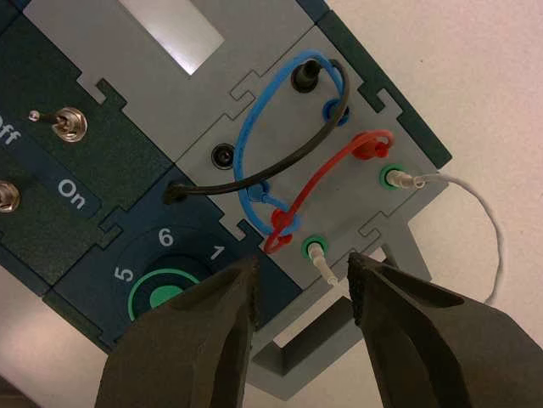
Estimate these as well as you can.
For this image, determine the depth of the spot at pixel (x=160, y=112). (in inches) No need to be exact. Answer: 7 in.
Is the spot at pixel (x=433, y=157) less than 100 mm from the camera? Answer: No.
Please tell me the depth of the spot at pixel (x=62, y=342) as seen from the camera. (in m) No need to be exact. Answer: 0.30 m.
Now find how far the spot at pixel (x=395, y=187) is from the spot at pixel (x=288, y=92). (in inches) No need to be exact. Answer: 3 in.
